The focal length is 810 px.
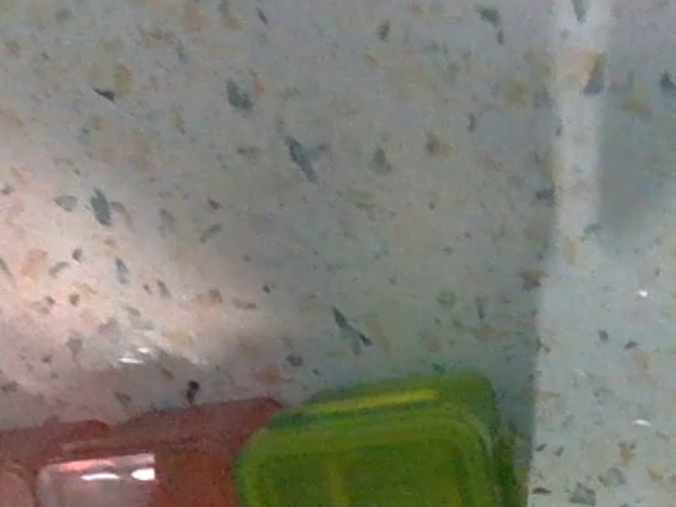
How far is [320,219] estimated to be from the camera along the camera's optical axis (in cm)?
10.8

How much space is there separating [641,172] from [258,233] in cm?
4.9

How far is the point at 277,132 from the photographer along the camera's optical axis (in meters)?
0.108

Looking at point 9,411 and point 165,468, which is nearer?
point 165,468

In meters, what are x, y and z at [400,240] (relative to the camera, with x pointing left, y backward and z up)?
(-0.008, -0.105, 0.002)

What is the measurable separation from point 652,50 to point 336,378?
56mm

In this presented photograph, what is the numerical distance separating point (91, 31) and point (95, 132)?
14mm

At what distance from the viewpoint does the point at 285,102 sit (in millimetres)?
107

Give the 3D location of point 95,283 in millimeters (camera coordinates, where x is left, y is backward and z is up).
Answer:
(36, -119, -5)

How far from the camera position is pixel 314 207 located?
4.24 inches

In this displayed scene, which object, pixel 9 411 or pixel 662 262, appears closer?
pixel 662 262

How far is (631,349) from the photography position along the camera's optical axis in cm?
9.8

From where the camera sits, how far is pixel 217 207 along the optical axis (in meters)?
0.112

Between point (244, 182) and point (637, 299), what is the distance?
0.053 metres

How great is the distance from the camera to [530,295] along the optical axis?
101mm

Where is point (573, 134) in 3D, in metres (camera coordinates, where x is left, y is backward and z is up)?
(-0.028, -0.097, 0.014)

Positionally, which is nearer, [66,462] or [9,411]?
[66,462]

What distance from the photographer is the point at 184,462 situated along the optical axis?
0.092m

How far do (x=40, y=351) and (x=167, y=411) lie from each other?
0.024 metres

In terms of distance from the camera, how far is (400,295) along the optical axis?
0.106 meters
